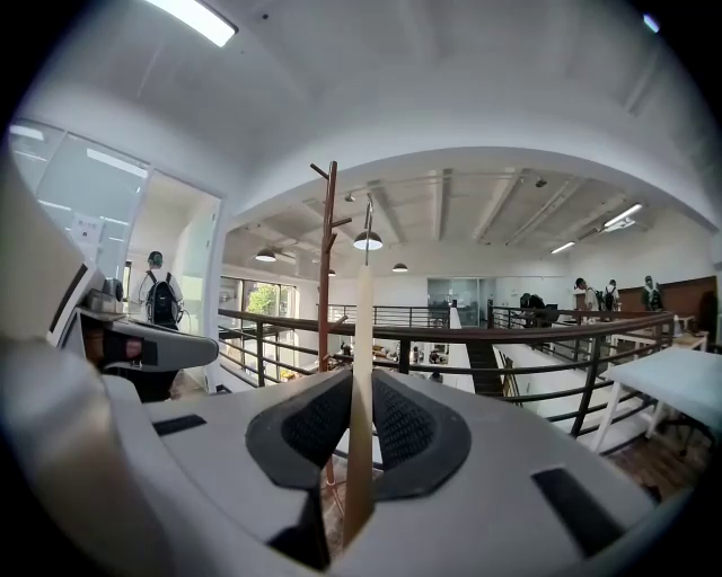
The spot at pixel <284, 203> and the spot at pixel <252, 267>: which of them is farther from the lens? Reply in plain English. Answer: That's the spot at pixel <252, 267>.
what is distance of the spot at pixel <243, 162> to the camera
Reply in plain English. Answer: 1.75 m or so.
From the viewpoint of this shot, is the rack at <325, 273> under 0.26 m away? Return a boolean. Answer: false
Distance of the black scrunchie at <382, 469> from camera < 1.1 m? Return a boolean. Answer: I can't tell, because I don't see any black scrunchie.
